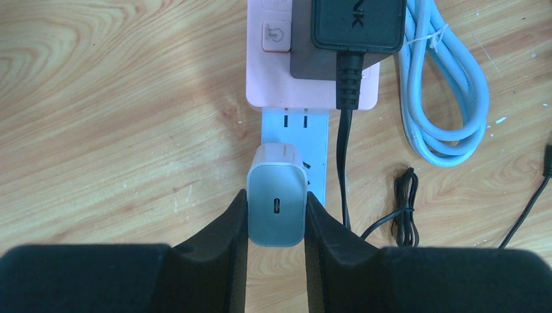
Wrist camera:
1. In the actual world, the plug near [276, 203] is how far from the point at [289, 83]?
Estimated: 53 millimetres.
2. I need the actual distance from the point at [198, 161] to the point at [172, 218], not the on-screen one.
roughly 48 millimetres
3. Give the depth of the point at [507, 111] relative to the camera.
220 millimetres.
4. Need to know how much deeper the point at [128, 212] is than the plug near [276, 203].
Depth difference is 81 millimetres.
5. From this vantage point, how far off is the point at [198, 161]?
I'd estimate 208 millimetres.
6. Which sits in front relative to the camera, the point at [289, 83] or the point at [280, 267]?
the point at [289, 83]
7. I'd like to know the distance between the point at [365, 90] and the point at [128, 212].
That's roughly 187 millimetres.
